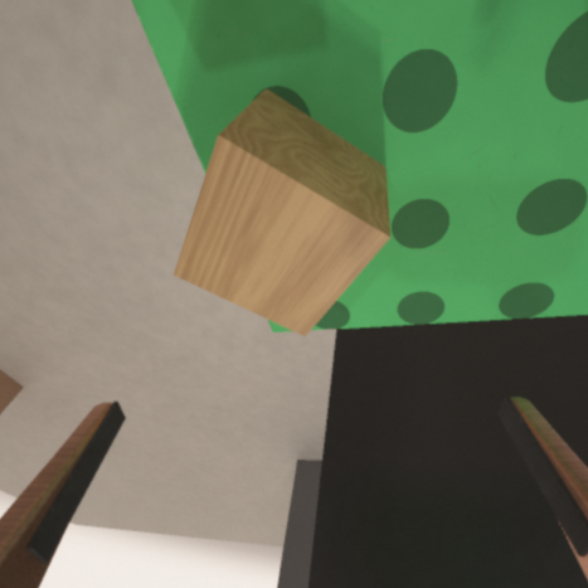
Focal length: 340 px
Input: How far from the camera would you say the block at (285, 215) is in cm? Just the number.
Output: 10.3
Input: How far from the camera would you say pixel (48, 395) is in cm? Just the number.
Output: 200.3
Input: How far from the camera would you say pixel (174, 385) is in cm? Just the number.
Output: 170.2
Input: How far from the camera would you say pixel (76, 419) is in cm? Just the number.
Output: 217.3
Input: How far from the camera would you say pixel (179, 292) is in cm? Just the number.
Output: 125.9
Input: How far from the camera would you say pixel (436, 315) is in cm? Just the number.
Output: 18.8
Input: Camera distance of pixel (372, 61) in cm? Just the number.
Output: 12.0
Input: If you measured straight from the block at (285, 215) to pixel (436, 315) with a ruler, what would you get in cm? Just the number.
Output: 12.4
